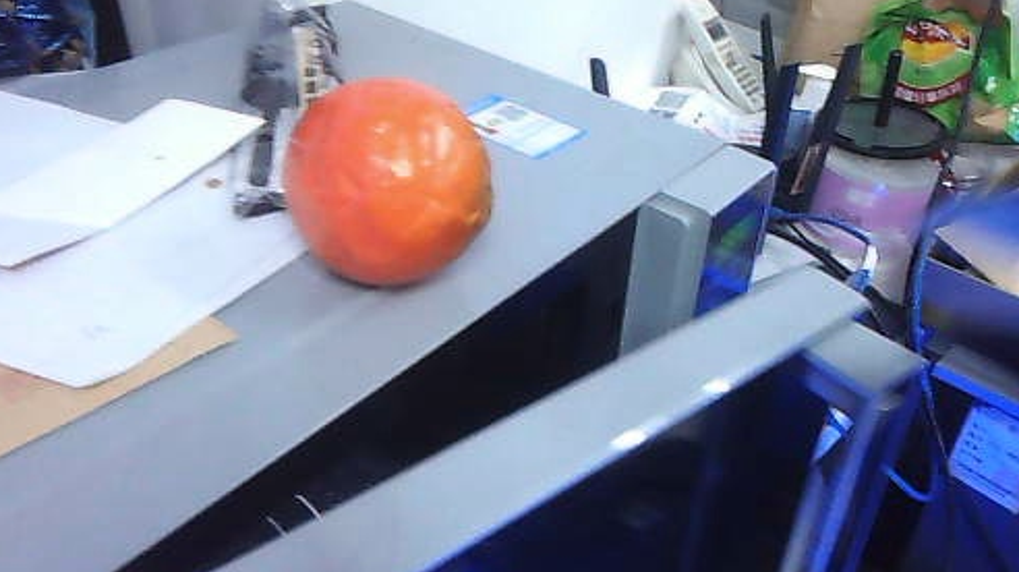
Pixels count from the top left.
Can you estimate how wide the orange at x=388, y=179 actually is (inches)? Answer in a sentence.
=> The estimated width of the orange at x=388, y=179 is 2.9 inches.
